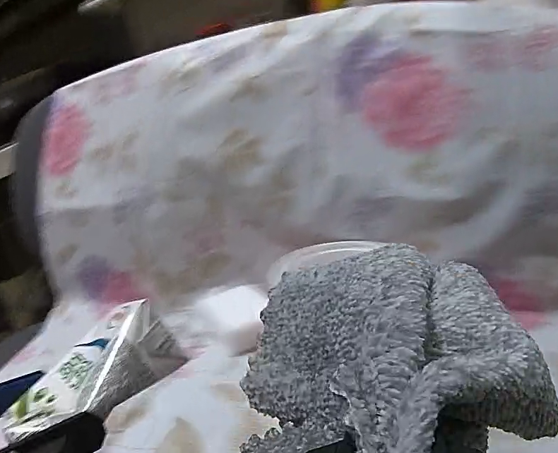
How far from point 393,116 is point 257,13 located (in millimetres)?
615

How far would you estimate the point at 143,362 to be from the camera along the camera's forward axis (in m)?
0.20

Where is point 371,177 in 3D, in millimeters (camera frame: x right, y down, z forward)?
(99, -54, 464)

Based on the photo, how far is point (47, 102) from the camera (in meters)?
0.64

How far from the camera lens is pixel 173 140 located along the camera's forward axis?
1.727 feet

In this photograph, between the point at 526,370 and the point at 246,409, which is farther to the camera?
the point at 246,409

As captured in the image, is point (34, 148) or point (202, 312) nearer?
point (202, 312)

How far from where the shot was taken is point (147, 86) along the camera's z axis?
21.52 inches

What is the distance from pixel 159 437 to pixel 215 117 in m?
0.35

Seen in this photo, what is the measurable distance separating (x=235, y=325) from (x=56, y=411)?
27.7 centimetres

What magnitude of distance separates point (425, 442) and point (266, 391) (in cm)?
7.5

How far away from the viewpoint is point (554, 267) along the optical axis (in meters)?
0.41

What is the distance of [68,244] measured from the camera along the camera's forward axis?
2.014 ft

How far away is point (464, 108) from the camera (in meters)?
0.42

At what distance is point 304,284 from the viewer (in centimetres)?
15.5

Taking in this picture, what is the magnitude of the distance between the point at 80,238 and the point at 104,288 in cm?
8.3

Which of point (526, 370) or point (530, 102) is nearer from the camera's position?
point (526, 370)

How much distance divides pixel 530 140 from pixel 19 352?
73.4 centimetres

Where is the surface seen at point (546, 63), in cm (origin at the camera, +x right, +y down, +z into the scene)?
(26.2, -18.6, 37.3)

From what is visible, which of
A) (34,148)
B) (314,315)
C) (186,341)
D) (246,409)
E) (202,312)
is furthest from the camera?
(34,148)

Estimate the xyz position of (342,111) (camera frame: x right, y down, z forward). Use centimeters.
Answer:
(6.5, -12.7, 46.7)

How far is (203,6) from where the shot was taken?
3.099 ft

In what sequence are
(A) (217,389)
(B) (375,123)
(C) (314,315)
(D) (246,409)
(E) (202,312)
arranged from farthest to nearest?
(E) (202,312) → (B) (375,123) → (A) (217,389) → (D) (246,409) → (C) (314,315)
